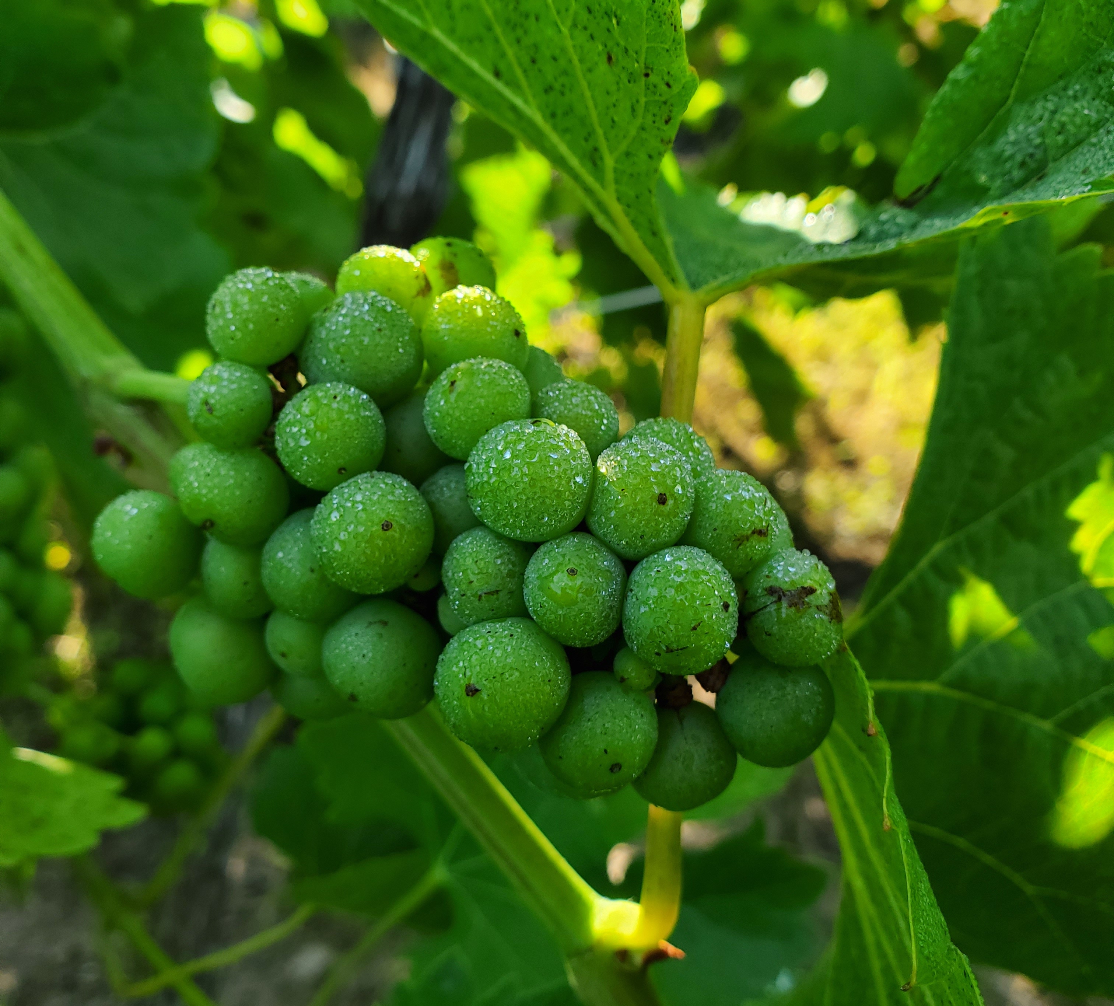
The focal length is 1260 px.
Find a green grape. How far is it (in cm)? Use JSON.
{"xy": [501, 684], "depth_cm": 11.6}
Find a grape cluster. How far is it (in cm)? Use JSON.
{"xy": [471, 539], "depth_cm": 12.5}
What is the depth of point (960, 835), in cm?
17.0
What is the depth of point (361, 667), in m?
0.127
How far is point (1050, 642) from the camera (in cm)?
16.5
